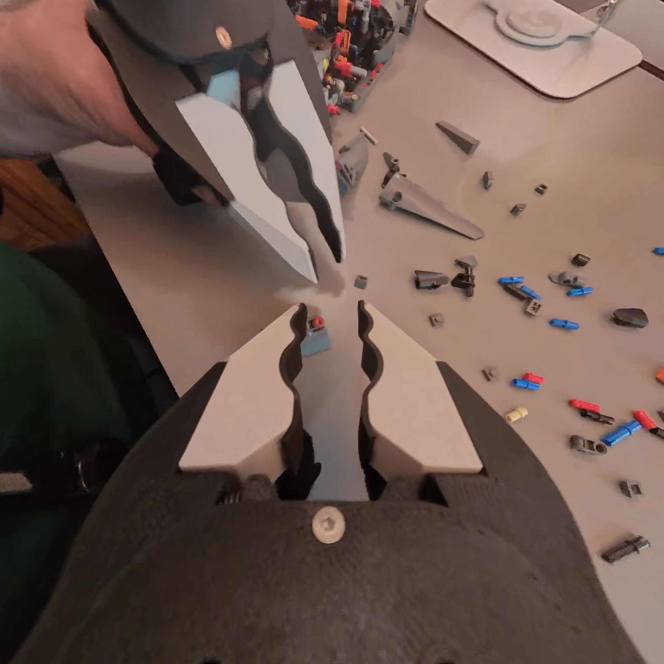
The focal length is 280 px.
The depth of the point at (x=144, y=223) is 21 cm.
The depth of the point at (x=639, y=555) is 14 cm.
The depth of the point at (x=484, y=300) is 20 cm.
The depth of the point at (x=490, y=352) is 19 cm.
